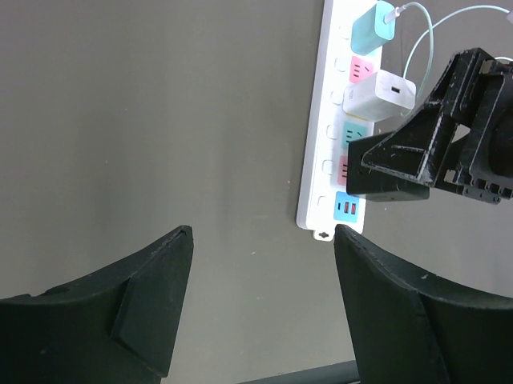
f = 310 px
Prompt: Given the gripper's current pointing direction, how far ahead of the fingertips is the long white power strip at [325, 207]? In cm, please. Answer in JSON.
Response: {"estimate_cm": 13.7}

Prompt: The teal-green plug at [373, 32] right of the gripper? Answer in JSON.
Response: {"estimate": true}

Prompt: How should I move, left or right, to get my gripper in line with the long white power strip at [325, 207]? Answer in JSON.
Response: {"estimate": "right"}

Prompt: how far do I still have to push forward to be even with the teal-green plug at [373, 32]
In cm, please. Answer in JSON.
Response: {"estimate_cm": 27.9}

